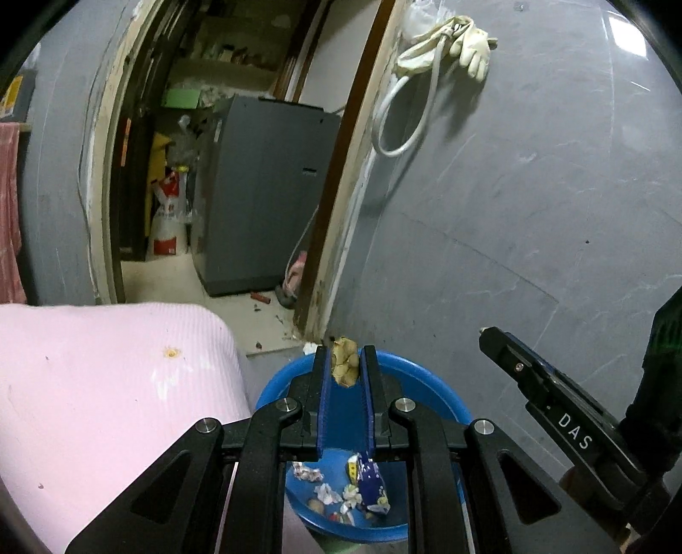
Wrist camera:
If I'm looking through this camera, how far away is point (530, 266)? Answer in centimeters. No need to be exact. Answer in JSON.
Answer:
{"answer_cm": 46}
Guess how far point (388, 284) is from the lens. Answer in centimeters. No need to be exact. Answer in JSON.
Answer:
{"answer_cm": 83}
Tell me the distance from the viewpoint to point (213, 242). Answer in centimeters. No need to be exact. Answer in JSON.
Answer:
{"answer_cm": 95}
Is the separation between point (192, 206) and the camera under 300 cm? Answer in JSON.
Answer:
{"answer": true}
